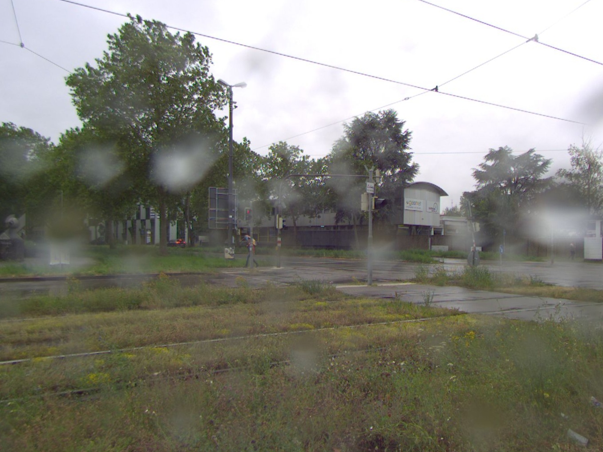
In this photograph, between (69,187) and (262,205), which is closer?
(69,187)

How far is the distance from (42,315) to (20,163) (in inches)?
2097

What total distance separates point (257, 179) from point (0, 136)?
37.7 metres

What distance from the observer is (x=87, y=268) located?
626 inches

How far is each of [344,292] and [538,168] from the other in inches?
280

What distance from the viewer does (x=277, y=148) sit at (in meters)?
56.9

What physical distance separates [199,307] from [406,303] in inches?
172

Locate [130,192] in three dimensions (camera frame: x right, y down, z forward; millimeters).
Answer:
(-16079, -2994, 41865)

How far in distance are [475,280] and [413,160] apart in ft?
150

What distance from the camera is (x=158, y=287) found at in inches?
402

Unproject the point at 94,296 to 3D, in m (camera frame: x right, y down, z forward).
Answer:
(-4.25, 1.40, 9.13)

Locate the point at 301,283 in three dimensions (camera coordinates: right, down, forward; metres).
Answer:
(0.01, 1.47, 11.67)

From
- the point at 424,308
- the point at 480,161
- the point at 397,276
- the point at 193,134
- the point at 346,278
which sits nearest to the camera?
the point at 424,308

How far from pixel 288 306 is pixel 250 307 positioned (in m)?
0.79

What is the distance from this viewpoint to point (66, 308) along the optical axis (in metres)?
8.73

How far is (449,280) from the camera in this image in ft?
47.7

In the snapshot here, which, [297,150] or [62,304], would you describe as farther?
[297,150]

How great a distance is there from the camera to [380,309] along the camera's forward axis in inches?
343

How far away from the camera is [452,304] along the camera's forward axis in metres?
8.96

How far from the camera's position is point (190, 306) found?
8.97 m

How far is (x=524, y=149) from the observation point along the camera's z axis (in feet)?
257

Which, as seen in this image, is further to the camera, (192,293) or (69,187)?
(69,187)

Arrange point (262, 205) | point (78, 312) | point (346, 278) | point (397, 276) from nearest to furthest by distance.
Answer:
1. point (78, 312)
2. point (346, 278)
3. point (397, 276)
4. point (262, 205)
